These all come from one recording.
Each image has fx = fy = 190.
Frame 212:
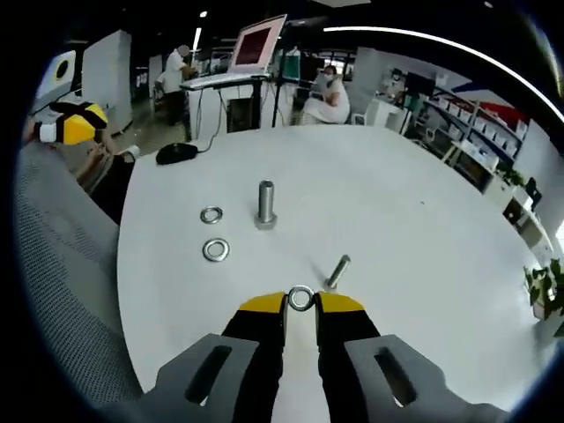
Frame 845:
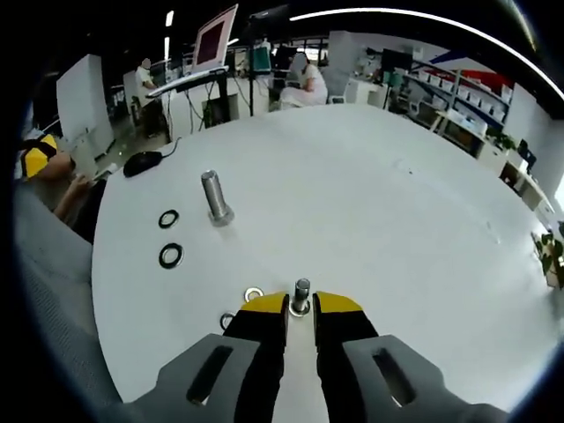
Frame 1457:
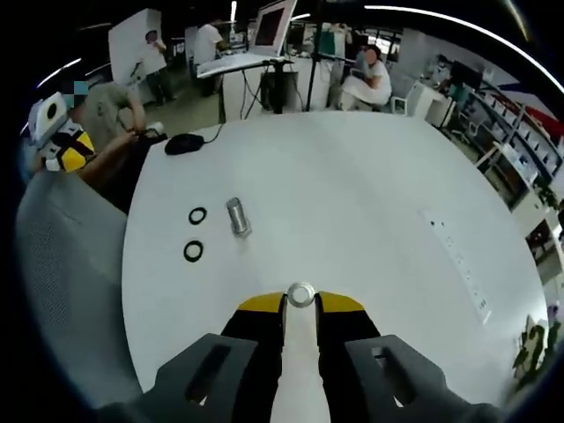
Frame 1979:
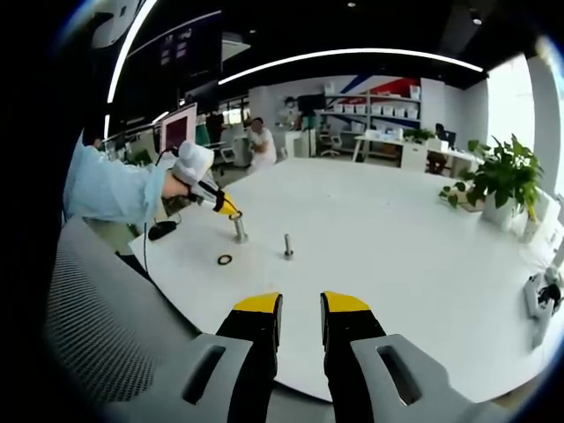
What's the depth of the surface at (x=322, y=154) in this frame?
Somewhere near 474.9 cm.
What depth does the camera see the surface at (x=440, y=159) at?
Roughly 284.3 cm.
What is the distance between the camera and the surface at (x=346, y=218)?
52.7 cm or so.
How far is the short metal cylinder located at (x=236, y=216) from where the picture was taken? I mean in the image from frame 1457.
The short metal cylinder located at (x=236, y=216) sits about 23.3 cm away.
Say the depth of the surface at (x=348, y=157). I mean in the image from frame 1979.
447.5 cm.
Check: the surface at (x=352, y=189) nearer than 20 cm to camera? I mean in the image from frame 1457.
No
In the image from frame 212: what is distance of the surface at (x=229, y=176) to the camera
Depth: 34.4 cm.
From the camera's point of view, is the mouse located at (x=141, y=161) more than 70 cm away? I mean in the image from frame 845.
No
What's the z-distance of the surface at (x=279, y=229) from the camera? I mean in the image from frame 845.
21.7 cm.
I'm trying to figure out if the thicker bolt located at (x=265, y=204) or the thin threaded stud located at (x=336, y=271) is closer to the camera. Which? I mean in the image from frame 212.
It's the thin threaded stud.
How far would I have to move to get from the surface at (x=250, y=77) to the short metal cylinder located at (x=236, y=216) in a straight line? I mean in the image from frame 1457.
approx 188.6 cm
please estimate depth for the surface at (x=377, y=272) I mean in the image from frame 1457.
Its depth is about 24.3 cm.
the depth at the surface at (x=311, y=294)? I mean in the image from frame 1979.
Roughly 30.4 cm from the viewpoint.
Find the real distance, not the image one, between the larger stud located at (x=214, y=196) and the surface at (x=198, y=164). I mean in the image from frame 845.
Approximately 18.2 cm.
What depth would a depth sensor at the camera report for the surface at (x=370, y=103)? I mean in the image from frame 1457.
It's roughly 173.6 cm from the lens.
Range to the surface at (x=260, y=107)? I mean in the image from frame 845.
About 183.4 cm.
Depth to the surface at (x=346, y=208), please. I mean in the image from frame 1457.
The camera is 31.3 cm from the surface at (x=346, y=208).
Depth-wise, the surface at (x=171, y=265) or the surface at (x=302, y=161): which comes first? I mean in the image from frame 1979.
It's the surface at (x=171, y=265).
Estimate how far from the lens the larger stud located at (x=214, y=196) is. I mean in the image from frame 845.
It's 19.2 cm away.
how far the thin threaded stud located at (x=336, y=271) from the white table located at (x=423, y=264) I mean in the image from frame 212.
They're about 17.8 cm apart.
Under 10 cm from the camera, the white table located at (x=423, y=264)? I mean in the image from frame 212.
No
